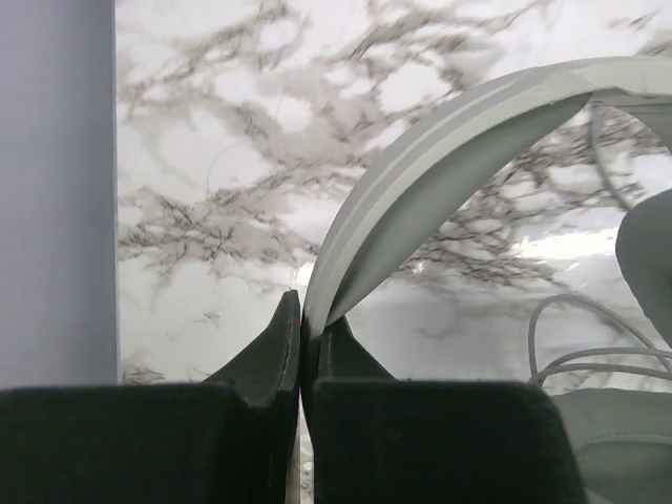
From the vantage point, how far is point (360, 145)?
337 millimetres

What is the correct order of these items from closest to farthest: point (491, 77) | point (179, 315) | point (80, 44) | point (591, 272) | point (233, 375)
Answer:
point (233, 375) → point (591, 272) → point (491, 77) → point (179, 315) → point (80, 44)

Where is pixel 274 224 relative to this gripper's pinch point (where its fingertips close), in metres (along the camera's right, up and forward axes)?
(-0.047, 0.046, 0.193)

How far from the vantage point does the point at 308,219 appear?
0.34 metres

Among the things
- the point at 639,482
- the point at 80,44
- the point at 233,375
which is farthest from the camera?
the point at 80,44

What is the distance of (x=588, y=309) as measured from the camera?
0.993 feet

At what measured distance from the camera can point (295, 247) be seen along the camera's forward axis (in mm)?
339

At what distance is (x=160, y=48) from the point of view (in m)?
0.37

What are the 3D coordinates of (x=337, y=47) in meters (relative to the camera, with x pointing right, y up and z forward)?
(-0.001, 0.177, 0.346)

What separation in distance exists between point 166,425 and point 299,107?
0.34 m

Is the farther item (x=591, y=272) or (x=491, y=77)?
(x=491, y=77)

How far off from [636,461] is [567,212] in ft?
0.67

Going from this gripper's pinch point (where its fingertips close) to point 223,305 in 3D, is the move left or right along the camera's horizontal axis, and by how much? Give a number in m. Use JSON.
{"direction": "left", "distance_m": 0.091}

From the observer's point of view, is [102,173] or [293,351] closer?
[293,351]

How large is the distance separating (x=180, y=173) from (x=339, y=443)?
365 millimetres

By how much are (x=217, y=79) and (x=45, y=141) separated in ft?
0.50

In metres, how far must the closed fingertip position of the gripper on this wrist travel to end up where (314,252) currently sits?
0.19

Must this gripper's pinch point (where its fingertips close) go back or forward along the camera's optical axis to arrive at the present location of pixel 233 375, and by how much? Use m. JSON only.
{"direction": "back", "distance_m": 0.068}

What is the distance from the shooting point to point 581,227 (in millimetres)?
307

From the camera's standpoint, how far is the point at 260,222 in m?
0.34

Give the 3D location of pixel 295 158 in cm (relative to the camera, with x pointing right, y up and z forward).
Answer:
(-3.6, 8.3, 34.4)

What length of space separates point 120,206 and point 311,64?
0.21m

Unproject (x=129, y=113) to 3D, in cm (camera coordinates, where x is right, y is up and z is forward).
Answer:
(-19.0, 13.0, 37.0)

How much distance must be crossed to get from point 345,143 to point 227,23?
6.18 inches

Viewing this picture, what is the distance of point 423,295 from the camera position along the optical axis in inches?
12.63

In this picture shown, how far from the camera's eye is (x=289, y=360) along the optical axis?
0.295 ft
